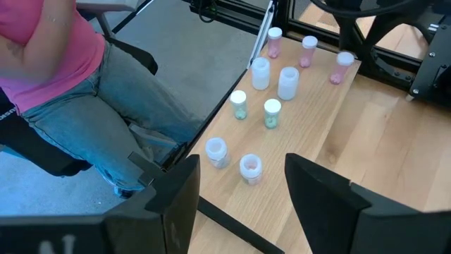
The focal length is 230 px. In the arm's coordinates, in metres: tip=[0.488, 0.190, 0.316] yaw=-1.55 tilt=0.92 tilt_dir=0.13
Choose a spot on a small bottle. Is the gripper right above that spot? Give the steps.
Small bottle: at (345, 57)
Where the gripper would land: (259, 231)
Error right in the image ≈ 0.172 m
Error up in the image ≈ 0.265 m
Image right, in the arm's axes = (cos(yaw), sin(yaw)) = (cos(-1.55), sin(-1.55)) = (0.021, -1.000)
Image up, in the arm's axes = (-sin(yaw), cos(yaw)) = (1.000, 0.021)
Move = error right × image right + error up × image up = 0.172 × (0.021, -1.000) + 0.265 × (1.000, 0.021) = (0.269, -0.166) m
New position = tip + move = (0.488, 0.190) + (0.269, -0.166) = (0.757, 0.024) m
Distance to move = √(0.269² + (-0.166)²) = 0.316 m
Lined up (within 0.02 m)? 0.316 ≥ 0.02, so no
